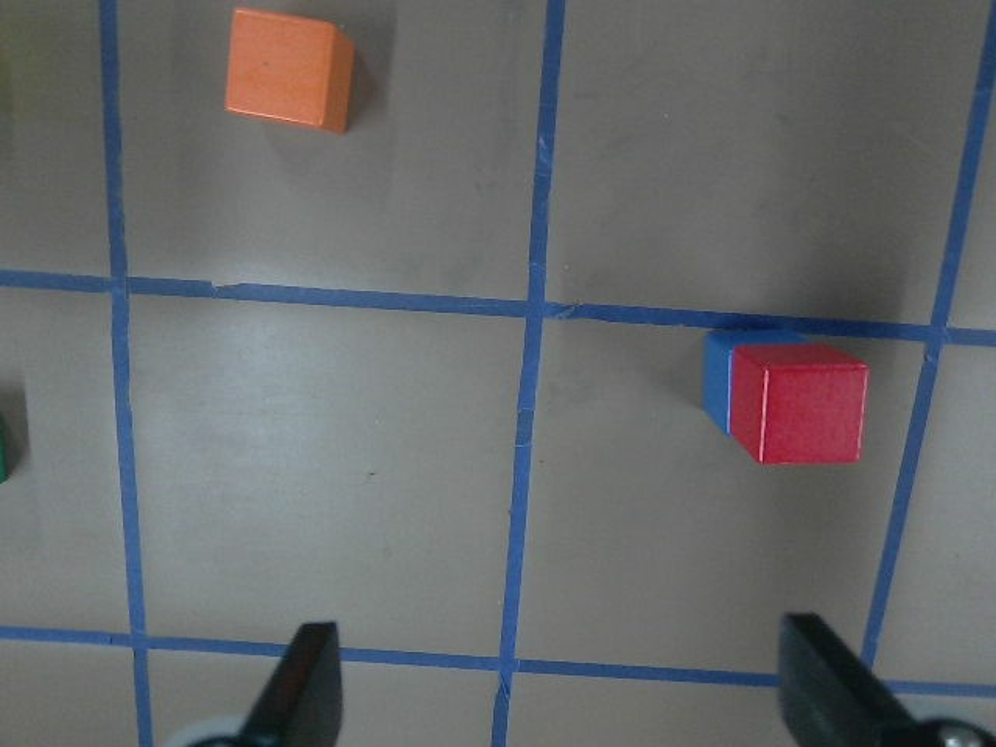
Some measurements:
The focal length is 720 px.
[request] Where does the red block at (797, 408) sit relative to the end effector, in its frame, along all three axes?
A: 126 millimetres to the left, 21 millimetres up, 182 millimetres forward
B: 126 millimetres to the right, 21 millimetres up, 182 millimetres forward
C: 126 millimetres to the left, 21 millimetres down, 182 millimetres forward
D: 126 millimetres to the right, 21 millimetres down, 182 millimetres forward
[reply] B
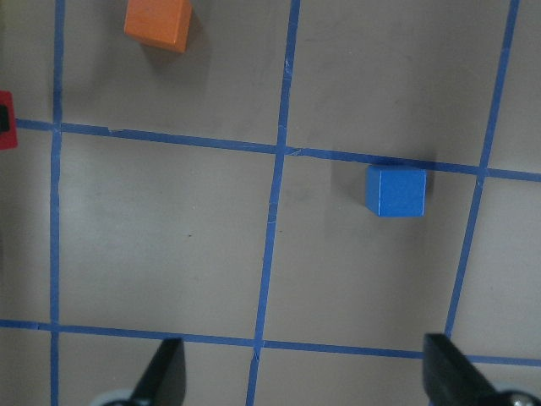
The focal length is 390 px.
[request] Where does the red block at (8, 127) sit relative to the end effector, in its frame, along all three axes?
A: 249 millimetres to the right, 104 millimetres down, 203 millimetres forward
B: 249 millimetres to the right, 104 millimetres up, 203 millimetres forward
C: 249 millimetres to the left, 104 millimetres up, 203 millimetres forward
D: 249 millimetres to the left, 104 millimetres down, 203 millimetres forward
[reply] C
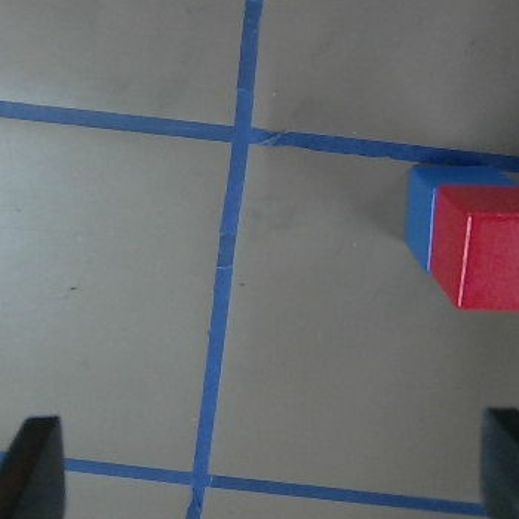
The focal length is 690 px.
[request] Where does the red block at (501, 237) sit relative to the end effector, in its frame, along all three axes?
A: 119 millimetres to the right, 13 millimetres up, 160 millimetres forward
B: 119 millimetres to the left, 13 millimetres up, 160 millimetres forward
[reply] A
